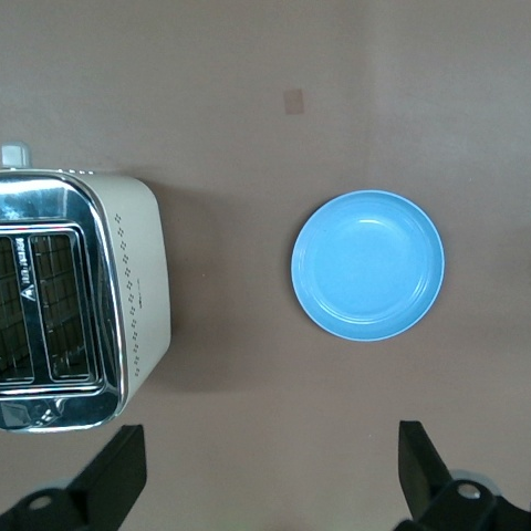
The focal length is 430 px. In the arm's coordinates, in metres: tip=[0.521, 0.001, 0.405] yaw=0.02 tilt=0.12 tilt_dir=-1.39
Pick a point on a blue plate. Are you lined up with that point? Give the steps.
Blue plate: pixel (367, 266)
Going straight down, the gripper lands at: (288, 253)
Gap right in the image ≈ 0.105 m
Gap up in the image ≈ -0.018 m
Image right, in the arm's axes = (cos(yaw), sin(yaw)) = (cos(0.02), sin(0.02)) = (1.000, 0.020)
Image up, in the arm's axes = (-sin(yaw), cos(yaw)) = (-0.020, 1.000)
Move = gap right × image right + gap up × image up = 0.105 × (1.000, 0.020) + (-0.018) × (-0.020, 1.000) = (0.105, -0.016) m
New position = tip + move = (0.521, 0.001) + (0.105, -0.016) = (0.626, -0.015) m
Length of the move = √(0.105² + (-0.016)²) = 0.106 m
Lined up (within 0.02 m)? 0.106 ≥ 0.02, so no
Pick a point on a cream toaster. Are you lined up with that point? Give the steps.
Cream toaster: pixel (50, 299)
Going straight down, the gripper lands at: (288, 253)
Gap right in the image ≈ -0.220 m
Gap up in the image ≈ -0.009 m
Image right, in the arm's axes = (cos(yaw), sin(yaw)) = (cos(0.02), sin(0.02)) = (1.000, 0.020)
Image up, in the arm's axes = (-sin(yaw), cos(yaw)) = (-0.020, 1.000)
Move = gap right × image right + gap up × image up = -0.220 × (1.000, 0.020) + (-0.009) × (-0.020, 1.000) = (-0.220, -0.013) m
New position = tip + move = (0.521, 0.001) + (-0.220, -0.013) = (0.301, -0.012) m
Length of the move = √((-0.220)² + (-0.013)²) = 0.220 m
Lined up (within 0.02 m)? 0.220 ≥ 0.02, so no
